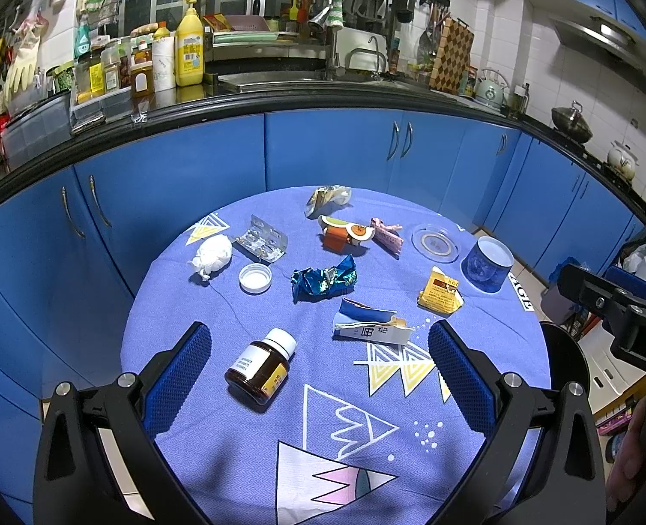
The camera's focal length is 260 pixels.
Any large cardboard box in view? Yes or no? no
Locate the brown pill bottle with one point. 260,370
